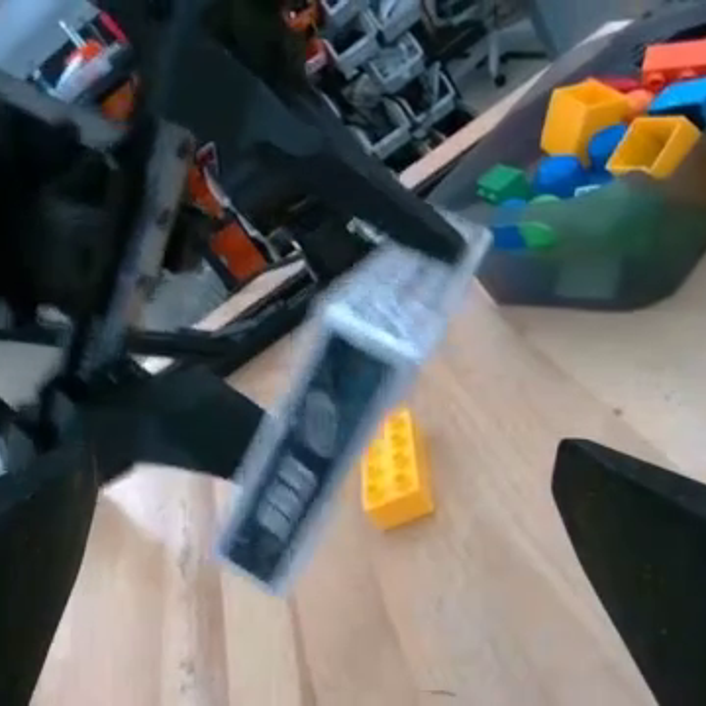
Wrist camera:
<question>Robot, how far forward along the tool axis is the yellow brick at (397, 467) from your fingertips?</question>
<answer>20.2 centimeters</answer>
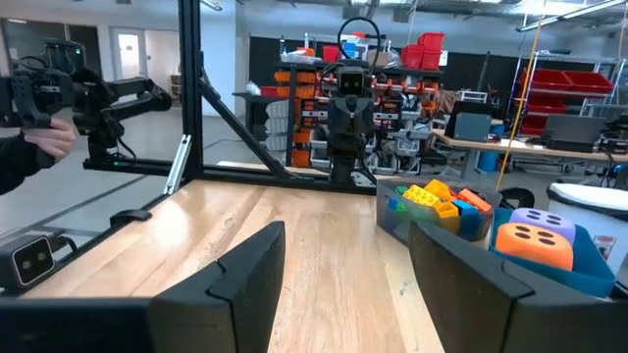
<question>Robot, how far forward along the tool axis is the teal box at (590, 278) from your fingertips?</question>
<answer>19.0 centimeters</answer>
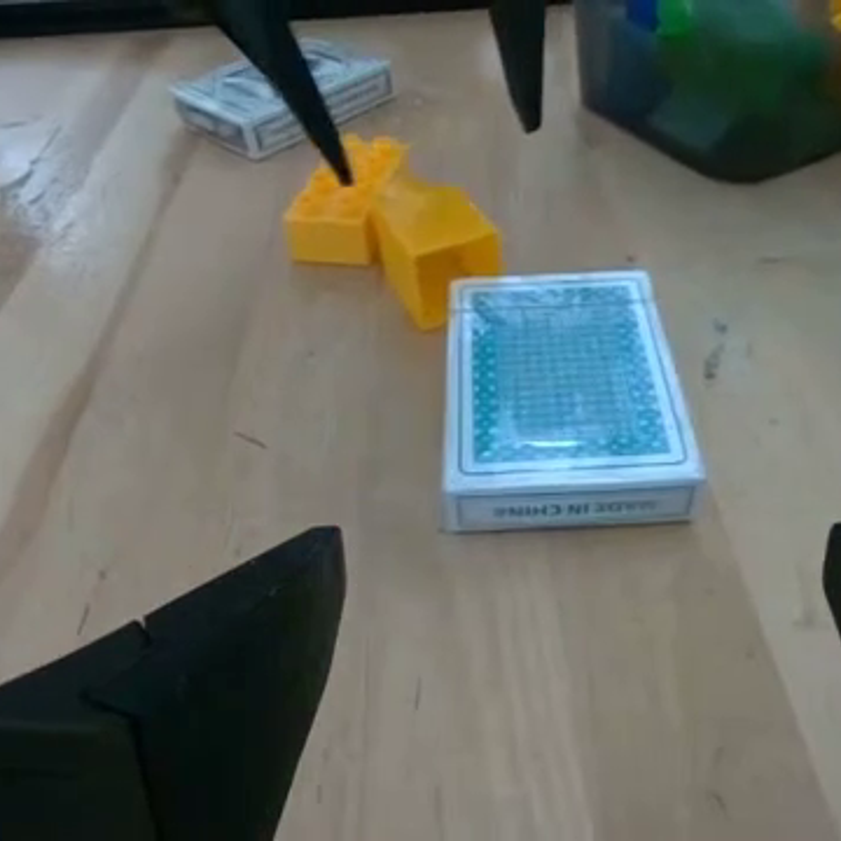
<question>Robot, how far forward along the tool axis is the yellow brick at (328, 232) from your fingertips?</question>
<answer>19.5 centimeters</answer>
